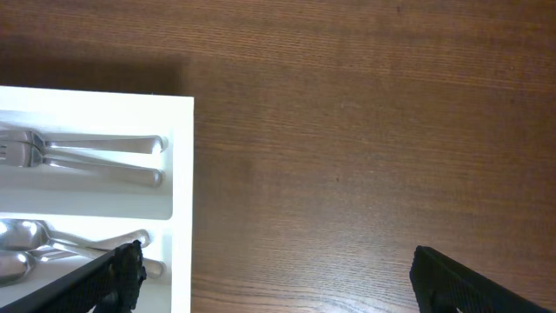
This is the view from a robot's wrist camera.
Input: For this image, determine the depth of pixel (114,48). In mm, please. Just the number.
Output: 299
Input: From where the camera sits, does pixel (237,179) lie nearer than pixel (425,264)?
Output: no
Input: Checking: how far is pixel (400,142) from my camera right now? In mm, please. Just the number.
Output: 305
